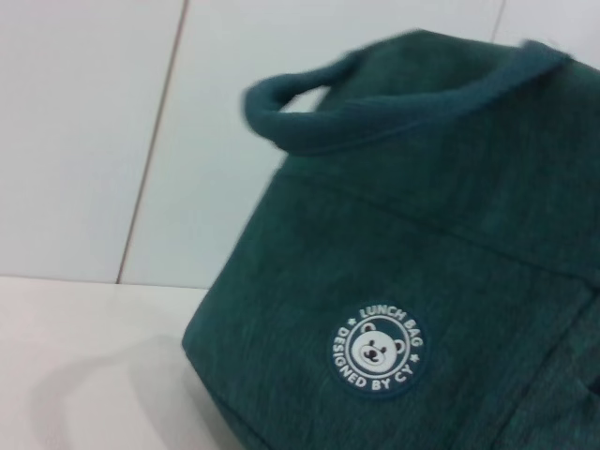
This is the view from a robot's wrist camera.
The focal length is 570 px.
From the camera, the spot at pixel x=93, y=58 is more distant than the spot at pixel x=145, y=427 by 13 centimetres.
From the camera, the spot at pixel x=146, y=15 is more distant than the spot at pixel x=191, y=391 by 9 centimetres.
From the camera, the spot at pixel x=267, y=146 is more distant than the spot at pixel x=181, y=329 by 10 centimetres.
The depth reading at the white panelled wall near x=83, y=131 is 42 centimetres.
